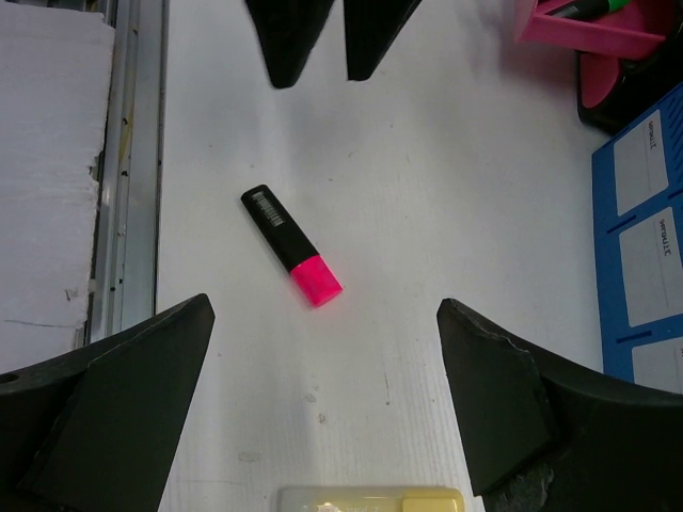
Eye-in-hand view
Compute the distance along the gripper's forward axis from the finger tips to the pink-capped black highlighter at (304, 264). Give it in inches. approx. 4.3 in
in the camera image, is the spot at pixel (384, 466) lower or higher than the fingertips lower
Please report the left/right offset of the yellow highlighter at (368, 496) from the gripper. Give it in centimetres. 2.4 cm right
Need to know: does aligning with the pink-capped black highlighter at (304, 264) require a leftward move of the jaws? yes
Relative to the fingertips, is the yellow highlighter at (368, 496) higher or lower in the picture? lower
